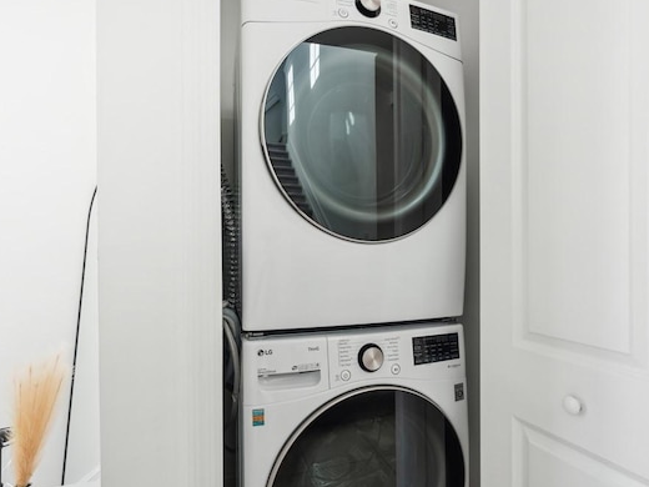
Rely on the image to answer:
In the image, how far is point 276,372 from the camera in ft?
3.44

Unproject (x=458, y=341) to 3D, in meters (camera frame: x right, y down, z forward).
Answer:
(0.34, 0.25, 1.23)

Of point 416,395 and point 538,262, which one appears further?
point 416,395

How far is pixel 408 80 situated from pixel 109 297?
816mm

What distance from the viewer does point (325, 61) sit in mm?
1106

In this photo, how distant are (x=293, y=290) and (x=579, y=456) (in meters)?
0.64

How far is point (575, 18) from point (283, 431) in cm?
99

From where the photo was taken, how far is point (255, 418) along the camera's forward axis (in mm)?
1027

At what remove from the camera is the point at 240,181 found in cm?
106

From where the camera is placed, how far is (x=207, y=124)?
0.91 metres

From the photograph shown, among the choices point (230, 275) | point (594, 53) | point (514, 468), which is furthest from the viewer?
point (230, 275)

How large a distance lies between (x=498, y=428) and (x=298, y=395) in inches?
17.8

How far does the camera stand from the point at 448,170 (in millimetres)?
1212

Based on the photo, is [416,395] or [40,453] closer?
[40,453]

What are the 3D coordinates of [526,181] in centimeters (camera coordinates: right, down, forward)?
(42, -13, 101)

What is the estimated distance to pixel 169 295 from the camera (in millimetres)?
884

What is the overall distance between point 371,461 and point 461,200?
66cm

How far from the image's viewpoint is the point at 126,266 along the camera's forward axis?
86 cm

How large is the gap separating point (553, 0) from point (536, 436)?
2.84 ft

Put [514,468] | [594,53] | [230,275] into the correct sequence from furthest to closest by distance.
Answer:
[230,275] → [514,468] → [594,53]

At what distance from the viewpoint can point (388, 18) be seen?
117 centimetres

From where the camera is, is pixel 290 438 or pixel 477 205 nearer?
pixel 290 438

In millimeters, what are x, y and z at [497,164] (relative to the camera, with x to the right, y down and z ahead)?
(380, -174, 1073)
